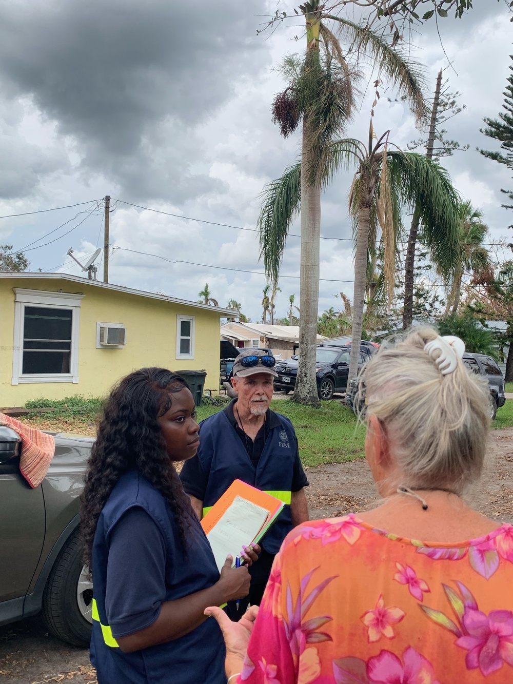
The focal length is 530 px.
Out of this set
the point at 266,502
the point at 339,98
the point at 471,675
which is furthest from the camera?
the point at 339,98

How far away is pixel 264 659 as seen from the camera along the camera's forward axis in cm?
113

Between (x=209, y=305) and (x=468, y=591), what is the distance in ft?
55.8

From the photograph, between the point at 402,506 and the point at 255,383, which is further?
the point at 255,383

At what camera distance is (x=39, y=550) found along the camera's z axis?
3.23m

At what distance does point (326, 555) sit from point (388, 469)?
26 cm

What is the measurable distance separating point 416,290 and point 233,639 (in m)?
31.3

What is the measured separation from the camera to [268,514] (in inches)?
93.1

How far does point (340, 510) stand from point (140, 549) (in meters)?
5.72

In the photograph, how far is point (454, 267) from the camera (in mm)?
14102

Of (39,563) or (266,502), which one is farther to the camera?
(39,563)

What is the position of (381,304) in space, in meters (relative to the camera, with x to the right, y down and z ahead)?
(4.05, -1.21, 17.22)

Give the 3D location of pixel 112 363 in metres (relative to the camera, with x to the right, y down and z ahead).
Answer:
(-4.16, 0.61, 15.40)

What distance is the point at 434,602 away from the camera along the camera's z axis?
1.03 metres

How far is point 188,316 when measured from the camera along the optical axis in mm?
17422

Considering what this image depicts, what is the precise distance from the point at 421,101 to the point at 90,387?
442 inches

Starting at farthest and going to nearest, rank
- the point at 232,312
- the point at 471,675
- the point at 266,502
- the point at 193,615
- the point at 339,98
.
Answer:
the point at 232,312 > the point at 339,98 > the point at 266,502 > the point at 193,615 > the point at 471,675

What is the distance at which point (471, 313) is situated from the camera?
3012 cm

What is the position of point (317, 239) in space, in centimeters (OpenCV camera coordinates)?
(158, -267, 1386)

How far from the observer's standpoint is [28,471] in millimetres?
3209

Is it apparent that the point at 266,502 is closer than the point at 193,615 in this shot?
No

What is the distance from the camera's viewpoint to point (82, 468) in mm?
3580

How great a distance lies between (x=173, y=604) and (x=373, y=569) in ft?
2.75
